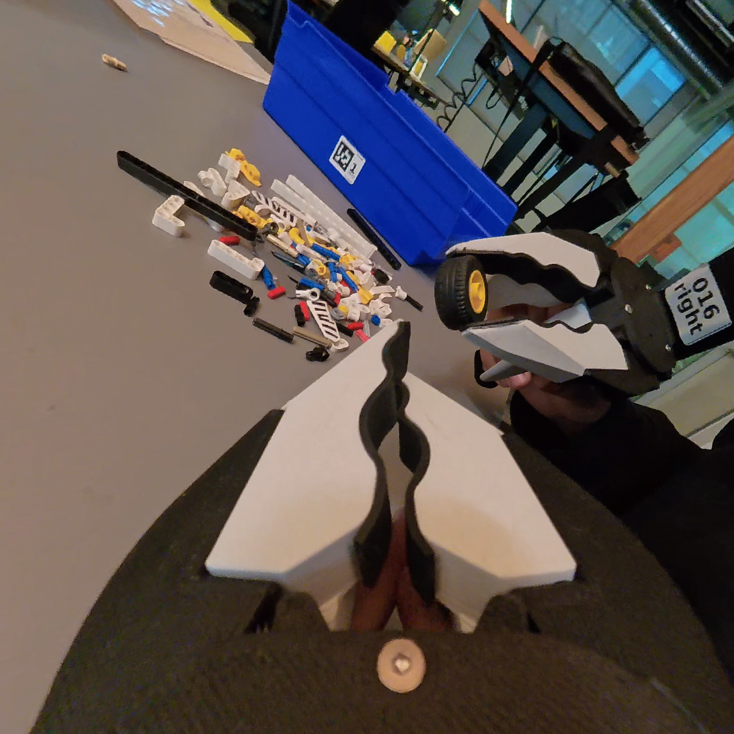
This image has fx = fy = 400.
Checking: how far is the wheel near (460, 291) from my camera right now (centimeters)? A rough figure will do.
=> 16 cm
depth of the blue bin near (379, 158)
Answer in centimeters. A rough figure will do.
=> 44 cm
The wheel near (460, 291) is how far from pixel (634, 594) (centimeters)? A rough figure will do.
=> 12 cm
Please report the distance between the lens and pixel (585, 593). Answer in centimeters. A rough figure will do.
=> 6 cm
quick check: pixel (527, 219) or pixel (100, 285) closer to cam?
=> Pixel (100, 285)
